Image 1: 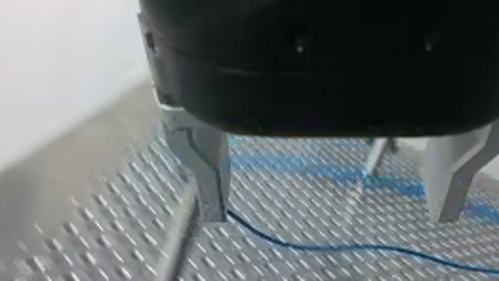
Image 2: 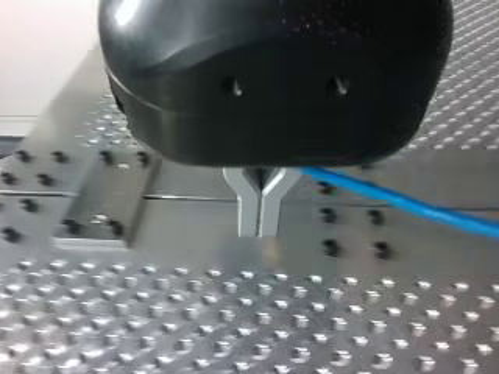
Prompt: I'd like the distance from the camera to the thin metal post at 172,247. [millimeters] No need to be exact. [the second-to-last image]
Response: About 277 millimeters.

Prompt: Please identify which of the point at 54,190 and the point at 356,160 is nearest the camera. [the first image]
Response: I'd say the point at 54,190.

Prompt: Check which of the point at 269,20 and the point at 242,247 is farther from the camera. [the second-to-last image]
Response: The point at 242,247, by depth.

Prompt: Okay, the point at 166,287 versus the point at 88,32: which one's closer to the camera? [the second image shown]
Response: Pretty sure it's the point at 166,287.

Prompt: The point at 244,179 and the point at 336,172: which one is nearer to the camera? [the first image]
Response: The point at 244,179 is nearer the lens.

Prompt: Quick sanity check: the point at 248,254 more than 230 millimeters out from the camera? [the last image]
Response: yes

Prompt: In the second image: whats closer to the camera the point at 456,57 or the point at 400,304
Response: Going with the point at 400,304.

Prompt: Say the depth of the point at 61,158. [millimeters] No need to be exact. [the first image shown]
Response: Close to 423 millimeters.

